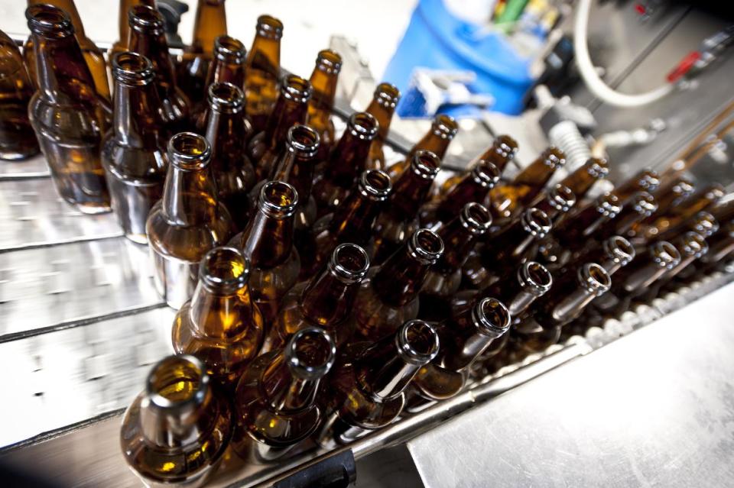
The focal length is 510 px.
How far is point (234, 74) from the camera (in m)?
0.538
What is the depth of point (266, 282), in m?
0.489
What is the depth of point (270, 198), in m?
0.417
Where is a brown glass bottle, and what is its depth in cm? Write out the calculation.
Pixel: (68, 111)
Endpoints: (43, 4), (88, 212)
Size in pixels = √((88 - 43)² + (212 - 4)²) = 213 px
True size ≈ 20.5 cm
Distance = focal length · true size / size in pixels = 510 · 20.5 / 213 = 49.1 cm
